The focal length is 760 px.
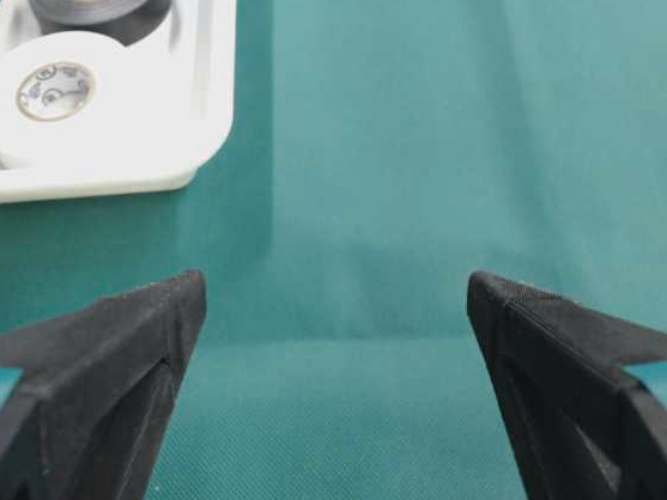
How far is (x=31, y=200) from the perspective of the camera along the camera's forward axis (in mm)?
333

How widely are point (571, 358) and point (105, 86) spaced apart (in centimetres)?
28.4

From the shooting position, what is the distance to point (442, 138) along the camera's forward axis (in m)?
0.344

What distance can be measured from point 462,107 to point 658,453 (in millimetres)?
281

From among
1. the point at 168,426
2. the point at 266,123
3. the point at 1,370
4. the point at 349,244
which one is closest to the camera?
the point at 1,370

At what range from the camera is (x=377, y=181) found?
13.09 inches

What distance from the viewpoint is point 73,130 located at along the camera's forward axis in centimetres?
33.1

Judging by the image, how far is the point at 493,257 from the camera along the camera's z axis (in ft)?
1.013

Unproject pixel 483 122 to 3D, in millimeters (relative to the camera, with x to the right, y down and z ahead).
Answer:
(68, -58, 348)

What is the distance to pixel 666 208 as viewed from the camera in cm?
31.8

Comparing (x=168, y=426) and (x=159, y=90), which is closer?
(x=168, y=426)

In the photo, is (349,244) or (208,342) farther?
(349,244)

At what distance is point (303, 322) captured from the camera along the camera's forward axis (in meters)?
0.296

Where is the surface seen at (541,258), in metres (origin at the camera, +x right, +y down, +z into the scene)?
(0.083, 0.004, 0.307)

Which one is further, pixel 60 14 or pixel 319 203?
pixel 60 14

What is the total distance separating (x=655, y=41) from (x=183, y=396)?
27.7 centimetres

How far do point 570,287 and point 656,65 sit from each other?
0.438 feet

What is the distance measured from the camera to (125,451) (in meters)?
0.129

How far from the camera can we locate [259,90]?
0.365m

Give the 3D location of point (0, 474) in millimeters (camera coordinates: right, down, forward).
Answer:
(-39, 26, 88)

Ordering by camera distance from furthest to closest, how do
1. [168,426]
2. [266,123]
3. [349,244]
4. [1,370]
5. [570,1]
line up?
[570,1] > [266,123] > [349,244] > [168,426] > [1,370]

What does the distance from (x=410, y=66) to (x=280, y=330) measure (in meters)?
0.153

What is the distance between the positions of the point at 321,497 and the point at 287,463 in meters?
0.017
